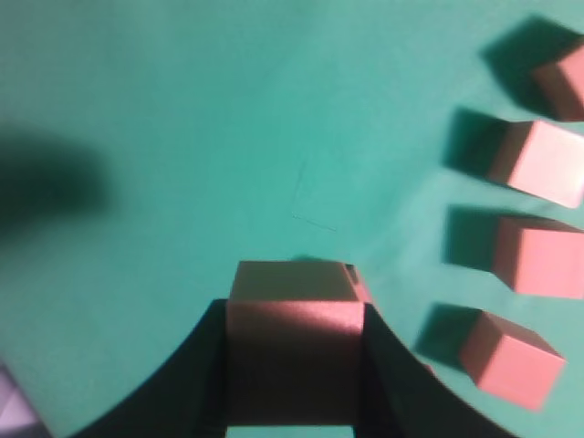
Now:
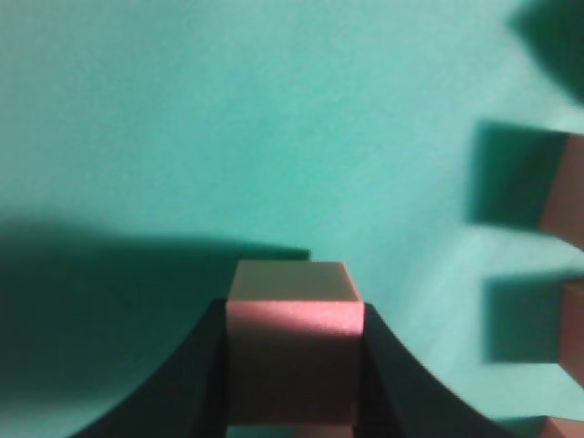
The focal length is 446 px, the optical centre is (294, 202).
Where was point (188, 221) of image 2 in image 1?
[280, 139]
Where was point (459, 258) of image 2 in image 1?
[434, 188]
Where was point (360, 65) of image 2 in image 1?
[391, 65]
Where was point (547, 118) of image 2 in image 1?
[497, 110]
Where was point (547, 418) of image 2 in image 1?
[482, 310]
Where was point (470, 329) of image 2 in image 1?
[436, 236]
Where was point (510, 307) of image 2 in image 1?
[463, 226]
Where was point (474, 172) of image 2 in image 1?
[449, 136]
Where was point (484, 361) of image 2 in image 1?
[443, 260]
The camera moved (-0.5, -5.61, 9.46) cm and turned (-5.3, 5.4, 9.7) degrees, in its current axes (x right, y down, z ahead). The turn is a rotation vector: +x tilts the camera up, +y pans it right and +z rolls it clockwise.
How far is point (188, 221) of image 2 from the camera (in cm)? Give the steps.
In image 1: (280, 139)
Lens distortion: small
Corrected for the turn = (280, 139) rotated by (5.3, -5.4, -9.7) degrees = (223, 103)
Disparity in y = 103 − 221 = -118 px
Pixels from centre = 103 − 202 = -99 px
Depth = (focal length × move down − pixels from centre × move ahead) ÷ disparity = (446 × (-5.61) − (-99) × 9.46) ÷ (-118) = (-2502.06 − (-936.54)) ÷ (-118) = -1565.52 ÷ (-118) = 13.3 cm
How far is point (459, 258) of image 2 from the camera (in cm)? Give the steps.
In image 1: (434, 188)
Lens distortion: small
Corrected for the turn = (434, 188) rotated by (5.3, -5.4, -9.7) degrees = (383, 128)
Disparity in y = 128 − 258 = -130 px
Pixels from centre = 128 − 202 = -74 px
Depth = (focal length × move down − pixels from centre × move ahead) ÷ disparity = (446 × (-5.61) − (-74) × 9.46) ÷ (-130) = (-2502.06 − (-700.04)) ÷ (-130) = -1802.02 ÷ (-130) = 13.9 cm
